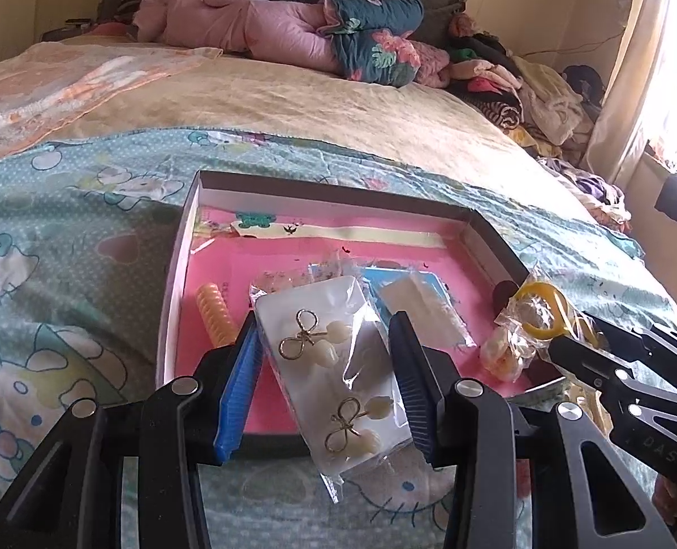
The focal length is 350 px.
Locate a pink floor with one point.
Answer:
(264, 268)

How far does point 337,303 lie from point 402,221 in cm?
25.5

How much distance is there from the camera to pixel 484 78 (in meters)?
1.381

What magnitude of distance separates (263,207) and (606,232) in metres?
0.694

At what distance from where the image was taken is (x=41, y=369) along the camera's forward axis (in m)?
0.139

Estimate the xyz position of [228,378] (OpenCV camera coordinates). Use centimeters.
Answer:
(-2.8, 2.7, 8.3)

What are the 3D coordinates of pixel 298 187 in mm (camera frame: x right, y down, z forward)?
(-37, -80, 313)

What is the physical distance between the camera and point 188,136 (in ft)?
1.258

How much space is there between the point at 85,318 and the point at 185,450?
0.160 m

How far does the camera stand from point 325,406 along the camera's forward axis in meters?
0.105

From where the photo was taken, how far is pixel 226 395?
0.078m

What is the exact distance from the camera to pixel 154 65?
2.301 ft

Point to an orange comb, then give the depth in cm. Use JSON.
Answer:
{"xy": [213, 313], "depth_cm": 19.9}

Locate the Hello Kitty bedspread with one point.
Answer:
[4, 308]

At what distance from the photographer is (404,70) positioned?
1.074 meters

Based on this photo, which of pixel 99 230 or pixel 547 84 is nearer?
pixel 99 230

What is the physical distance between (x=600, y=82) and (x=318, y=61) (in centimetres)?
180.9

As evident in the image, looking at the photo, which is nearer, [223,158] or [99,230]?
[99,230]

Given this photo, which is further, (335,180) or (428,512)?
(335,180)

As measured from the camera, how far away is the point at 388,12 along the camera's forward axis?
1.027 m
